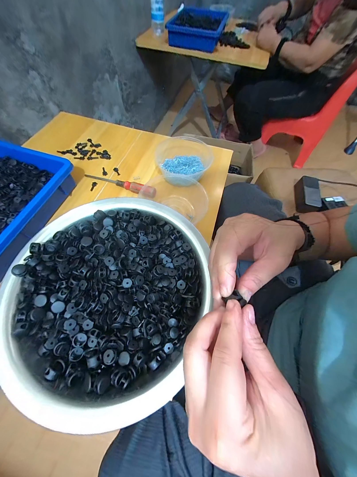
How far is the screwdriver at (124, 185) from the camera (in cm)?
41.7
